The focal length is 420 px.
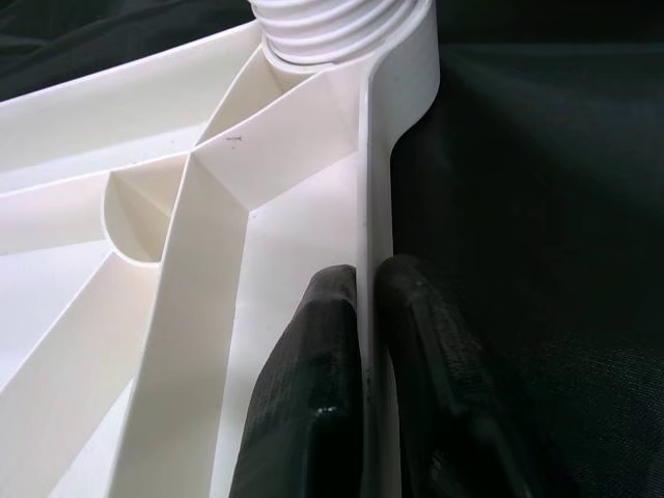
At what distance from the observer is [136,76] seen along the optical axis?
0.178 m

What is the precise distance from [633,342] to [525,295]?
25 millimetres

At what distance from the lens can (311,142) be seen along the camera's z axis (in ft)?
0.506

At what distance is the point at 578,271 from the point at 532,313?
1.6cm

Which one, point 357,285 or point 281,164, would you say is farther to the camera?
point 281,164

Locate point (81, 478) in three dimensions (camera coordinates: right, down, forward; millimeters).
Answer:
(-79, 72, 131)

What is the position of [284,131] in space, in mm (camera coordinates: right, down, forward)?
(-17, -41, 148)

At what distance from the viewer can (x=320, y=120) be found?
148mm

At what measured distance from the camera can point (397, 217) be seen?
132 millimetres

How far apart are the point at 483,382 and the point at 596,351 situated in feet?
0.186

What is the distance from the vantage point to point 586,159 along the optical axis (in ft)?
0.403

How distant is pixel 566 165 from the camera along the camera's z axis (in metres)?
0.124

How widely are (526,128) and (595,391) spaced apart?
0.271ft

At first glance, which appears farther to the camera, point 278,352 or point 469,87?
point 469,87

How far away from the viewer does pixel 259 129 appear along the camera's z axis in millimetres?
146

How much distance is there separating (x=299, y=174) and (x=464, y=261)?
7.5 centimetres

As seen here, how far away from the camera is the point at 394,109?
145 mm

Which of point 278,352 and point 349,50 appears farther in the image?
point 349,50

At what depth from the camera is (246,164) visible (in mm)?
157

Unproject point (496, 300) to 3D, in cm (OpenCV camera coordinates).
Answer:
(4.2, 1.4, 10.9)

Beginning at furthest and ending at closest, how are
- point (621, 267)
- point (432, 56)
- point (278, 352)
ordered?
1. point (432, 56)
2. point (621, 267)
3. point (278, 352)

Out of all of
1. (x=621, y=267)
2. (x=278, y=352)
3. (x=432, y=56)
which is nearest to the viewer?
(x=278, y=352)
